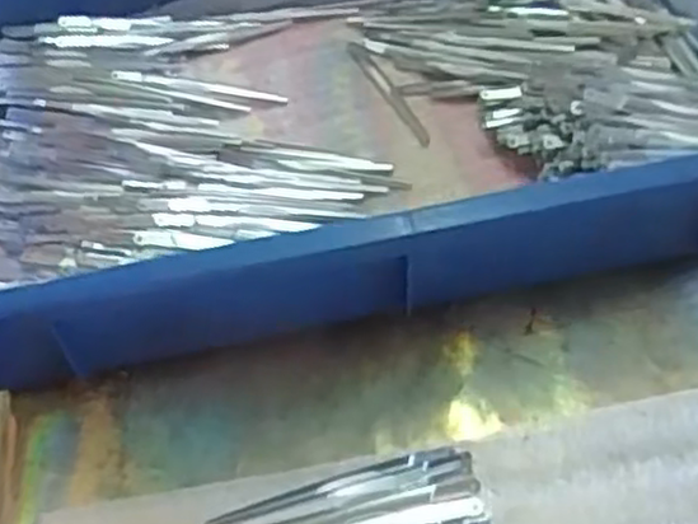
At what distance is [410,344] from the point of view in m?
0.399

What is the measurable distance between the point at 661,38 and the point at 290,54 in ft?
0.710

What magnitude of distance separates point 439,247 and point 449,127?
0.151 m

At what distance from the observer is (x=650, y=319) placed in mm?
401

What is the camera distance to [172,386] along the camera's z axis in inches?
15.48

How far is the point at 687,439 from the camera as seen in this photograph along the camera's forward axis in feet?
1.178

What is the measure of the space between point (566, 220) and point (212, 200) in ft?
0.566

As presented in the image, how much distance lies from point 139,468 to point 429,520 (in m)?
0.124

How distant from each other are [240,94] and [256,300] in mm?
191

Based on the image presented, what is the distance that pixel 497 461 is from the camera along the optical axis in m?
0.359

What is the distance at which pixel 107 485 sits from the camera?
1.195 feet

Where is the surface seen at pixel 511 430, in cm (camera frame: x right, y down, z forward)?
(6.7, 6.9, 36.9)

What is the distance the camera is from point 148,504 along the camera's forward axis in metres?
0.355

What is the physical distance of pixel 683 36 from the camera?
0.461 metres

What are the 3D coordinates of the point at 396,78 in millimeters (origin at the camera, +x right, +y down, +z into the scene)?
(28, -110, 516)

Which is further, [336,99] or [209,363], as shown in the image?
[336,99]

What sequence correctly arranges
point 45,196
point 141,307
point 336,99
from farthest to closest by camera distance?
point 336,99, point 45,196, point 141,307

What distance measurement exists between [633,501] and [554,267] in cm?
10.4

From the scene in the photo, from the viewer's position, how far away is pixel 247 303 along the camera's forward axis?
353mm

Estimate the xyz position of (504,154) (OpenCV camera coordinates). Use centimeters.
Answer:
(8.2, -5.7, 46.1)

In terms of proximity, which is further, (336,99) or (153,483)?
(336,99)

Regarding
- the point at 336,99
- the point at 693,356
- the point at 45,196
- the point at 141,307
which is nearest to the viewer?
the point at 141,307

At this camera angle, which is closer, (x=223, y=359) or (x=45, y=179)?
(x=223, y=359)
